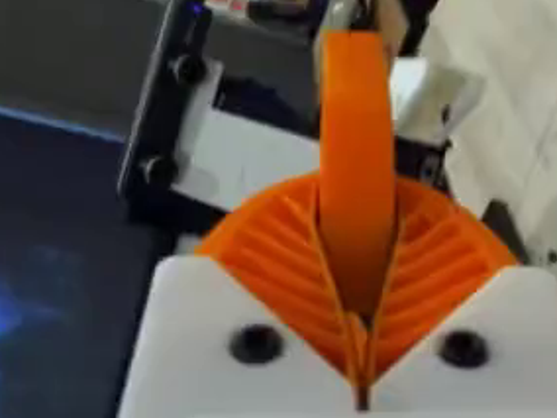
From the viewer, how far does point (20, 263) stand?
3.162 m

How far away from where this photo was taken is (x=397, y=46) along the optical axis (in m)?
1.462

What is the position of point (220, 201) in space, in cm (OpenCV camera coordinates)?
(-3.3, -0.5, 42.7)

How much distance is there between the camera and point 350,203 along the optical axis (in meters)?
0.148

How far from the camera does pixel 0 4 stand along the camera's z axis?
325.6 cm

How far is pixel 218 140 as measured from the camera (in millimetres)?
427

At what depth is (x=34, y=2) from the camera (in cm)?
324.1

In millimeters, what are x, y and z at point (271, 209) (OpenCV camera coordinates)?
(-1, 0, 152)

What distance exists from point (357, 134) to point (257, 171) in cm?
26.8

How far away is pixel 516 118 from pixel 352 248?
53.0 cm

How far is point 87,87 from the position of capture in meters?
3.576

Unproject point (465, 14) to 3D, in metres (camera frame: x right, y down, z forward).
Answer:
(0.225, -0.233, 0.831)

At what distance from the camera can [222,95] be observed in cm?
43.4

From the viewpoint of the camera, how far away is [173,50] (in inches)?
16.55
